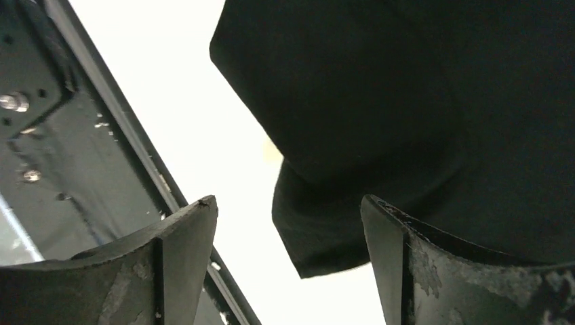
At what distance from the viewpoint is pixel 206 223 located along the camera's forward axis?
129mm

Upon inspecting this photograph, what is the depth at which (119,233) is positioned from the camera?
218 millimetres

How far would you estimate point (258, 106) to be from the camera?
0.591ft

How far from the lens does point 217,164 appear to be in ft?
0.650

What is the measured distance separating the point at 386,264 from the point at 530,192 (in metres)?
0.113

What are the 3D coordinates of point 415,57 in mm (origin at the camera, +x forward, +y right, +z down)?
(157, 67, -58)

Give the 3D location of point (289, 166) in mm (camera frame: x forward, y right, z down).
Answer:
(183, -1, 1)

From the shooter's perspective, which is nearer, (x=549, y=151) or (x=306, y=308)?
(x=549, y=151)

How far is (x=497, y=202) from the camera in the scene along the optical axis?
0.166 m

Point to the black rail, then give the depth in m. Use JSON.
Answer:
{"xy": [121, 116], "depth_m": 0.202}

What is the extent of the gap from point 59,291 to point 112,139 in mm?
181

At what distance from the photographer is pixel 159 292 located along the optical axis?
0.276 feet

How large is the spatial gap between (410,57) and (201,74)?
0.125 meters

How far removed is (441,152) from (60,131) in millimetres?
257

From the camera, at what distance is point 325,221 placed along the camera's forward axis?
18.3 cm

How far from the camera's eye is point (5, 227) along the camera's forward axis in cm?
23.9

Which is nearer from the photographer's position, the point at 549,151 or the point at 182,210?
the point at 182,210
